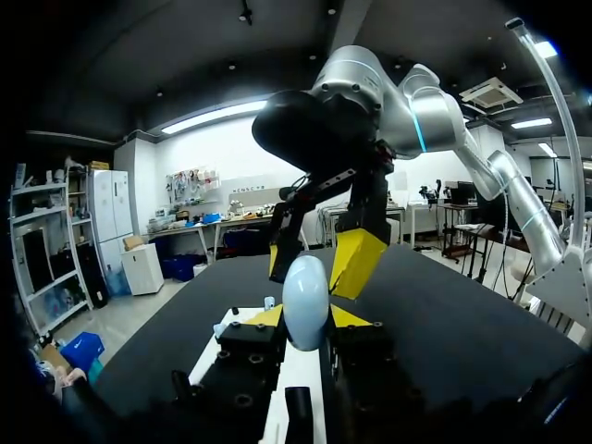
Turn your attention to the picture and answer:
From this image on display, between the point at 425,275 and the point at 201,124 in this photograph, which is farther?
the point at 201,124

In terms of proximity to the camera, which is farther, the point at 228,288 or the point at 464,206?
the point at 464,206

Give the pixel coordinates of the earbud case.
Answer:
[305,300]

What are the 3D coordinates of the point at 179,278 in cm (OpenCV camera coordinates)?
(-188.5, 66.8, 233.1)

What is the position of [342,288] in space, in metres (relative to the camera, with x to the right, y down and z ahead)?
(0.018, 0.030, 0.103)

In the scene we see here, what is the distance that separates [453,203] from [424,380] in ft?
9.21

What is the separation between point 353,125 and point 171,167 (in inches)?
156.06

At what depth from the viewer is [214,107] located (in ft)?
7.57

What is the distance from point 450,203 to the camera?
2387 mm

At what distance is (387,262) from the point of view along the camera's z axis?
514 mm

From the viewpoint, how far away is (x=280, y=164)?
9.759 ft

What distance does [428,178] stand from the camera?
9.882 feet

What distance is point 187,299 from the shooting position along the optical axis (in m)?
0.37

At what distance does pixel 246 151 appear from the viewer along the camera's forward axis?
2922 mm

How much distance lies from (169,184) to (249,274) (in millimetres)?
3581

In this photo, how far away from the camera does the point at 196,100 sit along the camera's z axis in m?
2.19

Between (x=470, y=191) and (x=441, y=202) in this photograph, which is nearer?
(x=441, y=202)

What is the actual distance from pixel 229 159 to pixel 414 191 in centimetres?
323.5
